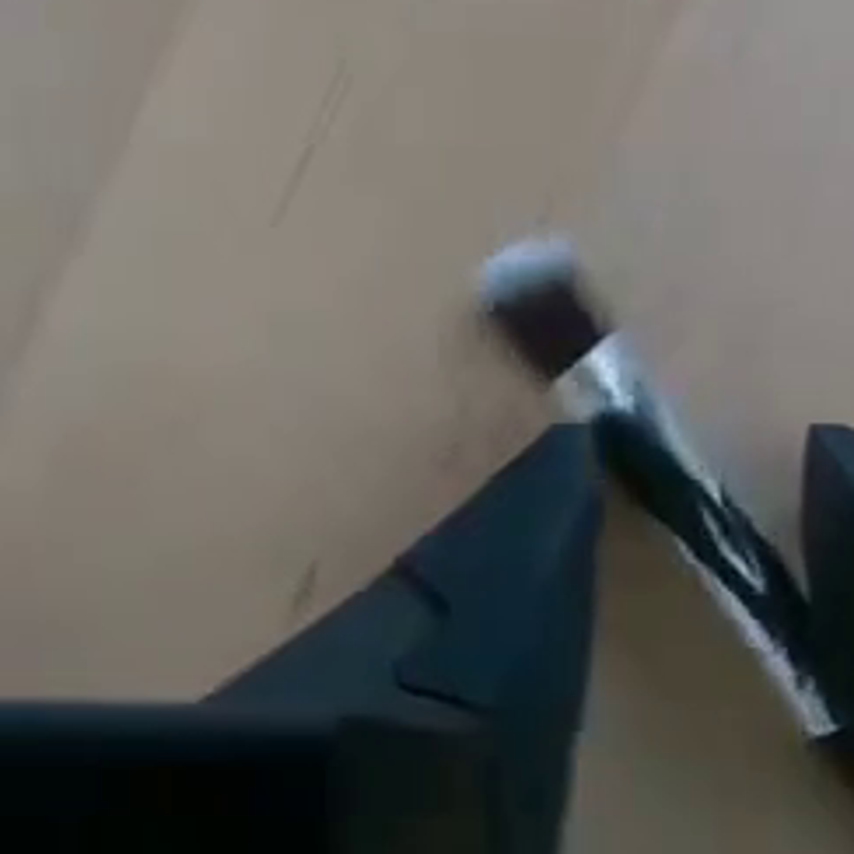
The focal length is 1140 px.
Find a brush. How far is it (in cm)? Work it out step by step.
Position in the image: (554, 323)
Edge pixels: (508, 250), (832, 732)
Span in pixels = sqrt((832 - 508)^2 + (732 - 250)^2) = 581 px
Actual span: about 5.2 cm
Depth = focal length * actual span / span in pixels = 1140 * 5.2 / 581 = 10.2 cm
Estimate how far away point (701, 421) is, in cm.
10.6
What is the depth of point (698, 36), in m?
0.113
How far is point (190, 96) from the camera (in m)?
0.108
